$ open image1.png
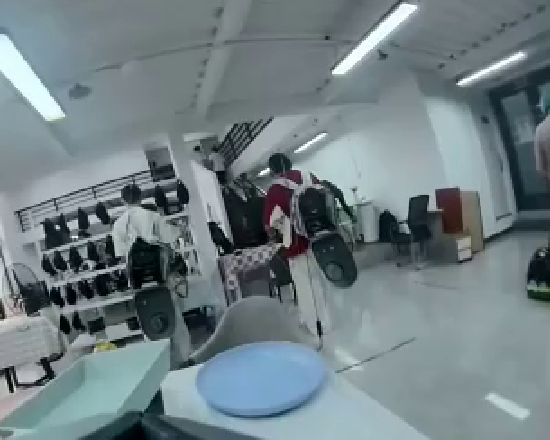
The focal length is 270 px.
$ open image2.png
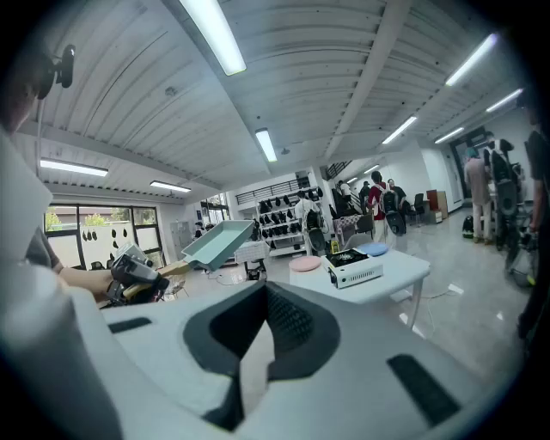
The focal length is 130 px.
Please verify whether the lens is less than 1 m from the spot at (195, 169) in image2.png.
nope
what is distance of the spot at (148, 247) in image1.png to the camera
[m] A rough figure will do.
approx. 1.8 m
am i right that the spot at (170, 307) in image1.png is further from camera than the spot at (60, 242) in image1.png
nope
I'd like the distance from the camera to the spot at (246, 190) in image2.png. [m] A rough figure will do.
approx. 6.5 m
